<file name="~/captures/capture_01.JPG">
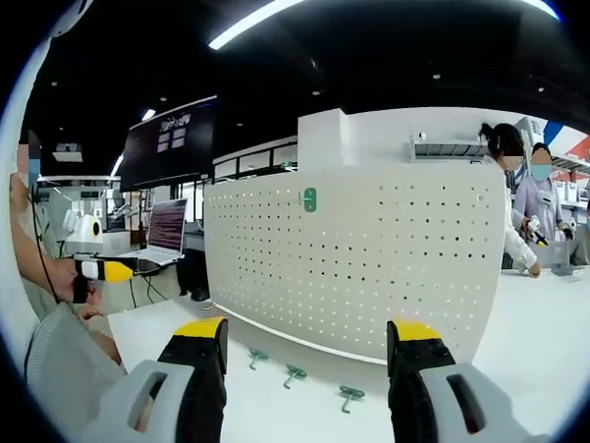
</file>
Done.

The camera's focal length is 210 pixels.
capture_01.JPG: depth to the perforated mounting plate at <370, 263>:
0.328 meters
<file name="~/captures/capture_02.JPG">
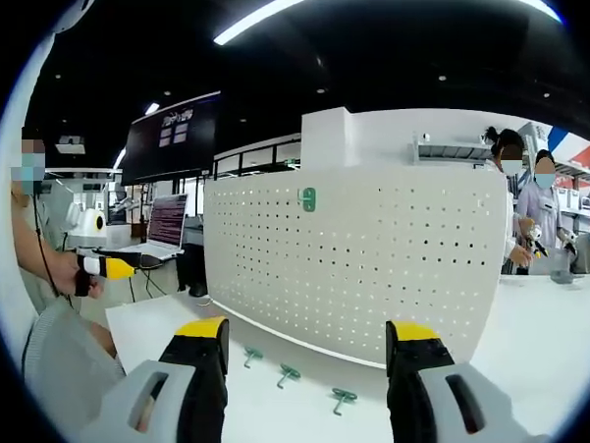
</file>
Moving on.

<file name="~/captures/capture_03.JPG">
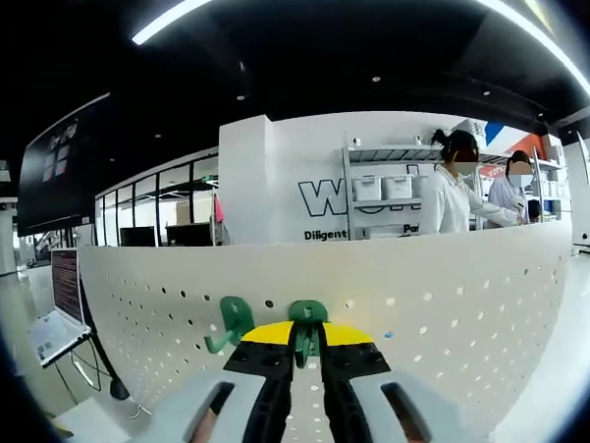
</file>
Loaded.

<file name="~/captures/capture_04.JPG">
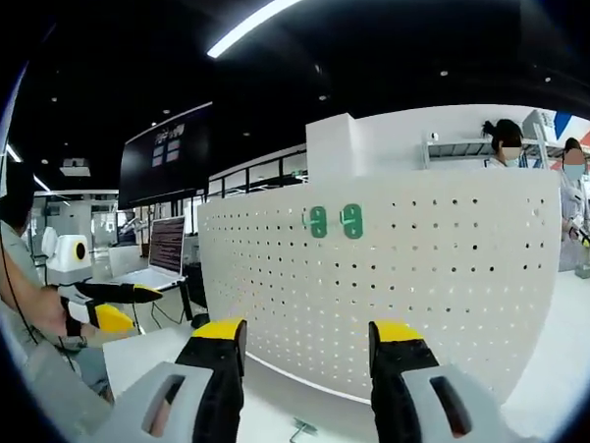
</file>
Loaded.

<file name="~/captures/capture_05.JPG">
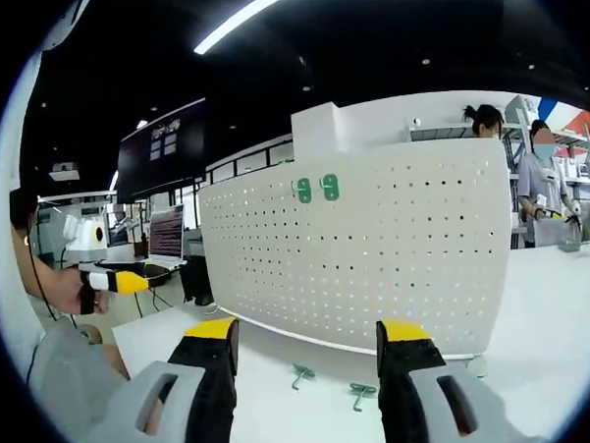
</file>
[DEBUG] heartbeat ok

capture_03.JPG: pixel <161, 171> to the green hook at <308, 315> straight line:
4.702 meters
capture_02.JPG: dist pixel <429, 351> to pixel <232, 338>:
0.459 meters
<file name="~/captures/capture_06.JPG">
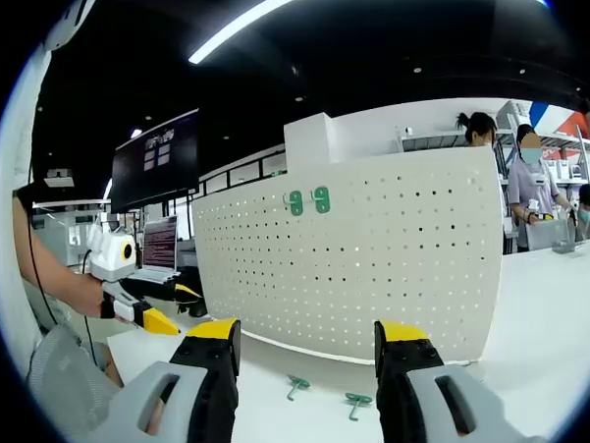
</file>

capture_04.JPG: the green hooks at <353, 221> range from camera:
0.260 meters
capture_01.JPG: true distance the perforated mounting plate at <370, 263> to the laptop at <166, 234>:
0.866 meters
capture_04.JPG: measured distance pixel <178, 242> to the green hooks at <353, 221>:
0.713 meters
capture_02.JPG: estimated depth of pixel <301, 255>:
0.398 meters
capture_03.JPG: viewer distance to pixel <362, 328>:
0.115 meters
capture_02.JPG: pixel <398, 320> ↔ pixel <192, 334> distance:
0.333 meters
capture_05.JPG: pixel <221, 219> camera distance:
0.511 meters
